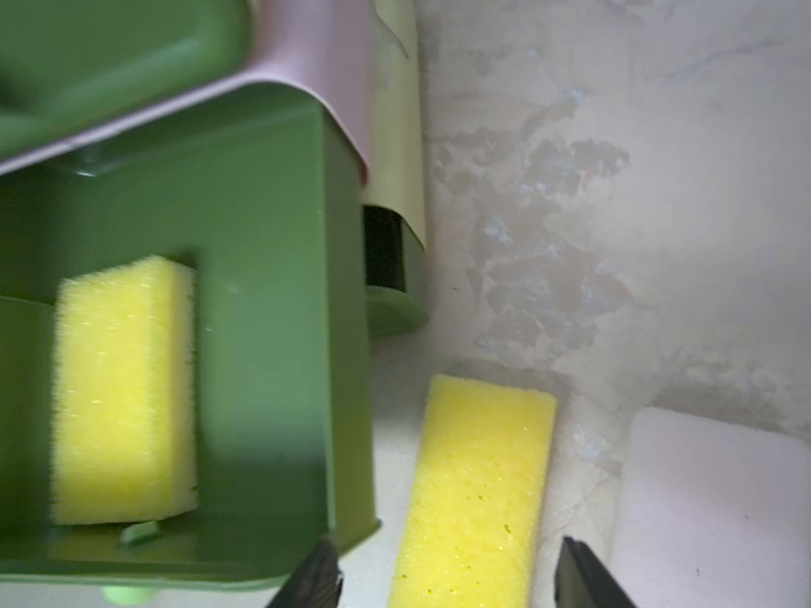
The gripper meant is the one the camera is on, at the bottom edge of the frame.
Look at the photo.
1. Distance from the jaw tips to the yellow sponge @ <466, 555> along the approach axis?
Ignoring sideways offset, the yellow sponge @ <466, 555> is ahead of the fingertips along the tool axis by 7.9 centimetres.
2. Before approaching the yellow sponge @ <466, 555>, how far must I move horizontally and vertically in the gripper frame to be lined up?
The sideways and vertical offset from the gripper's axis to the yellow sponge @ <466, 555> is 0.8 centimetres to the right and 9.6 centimetres down.
